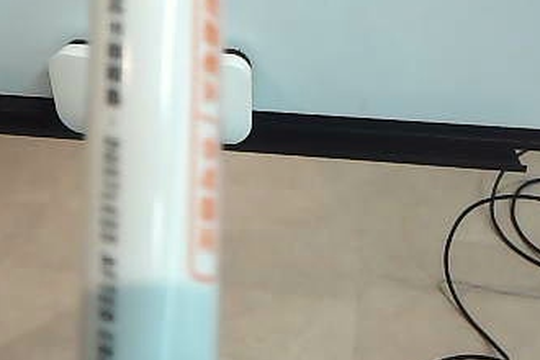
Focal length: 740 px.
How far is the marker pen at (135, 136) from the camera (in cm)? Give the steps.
Real size ≈ 1.4 cm
Opposite edges: (87, 136), (221, 138)
Apparent size = √((221 - 87)² + (138 - 136)²) = 134 px
Depth = focal length · real size / apparent size = 740 · 1.4 / 134 = 7.7 cm
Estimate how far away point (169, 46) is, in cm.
7.7
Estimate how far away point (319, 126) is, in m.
0.472
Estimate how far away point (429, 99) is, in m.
0.460
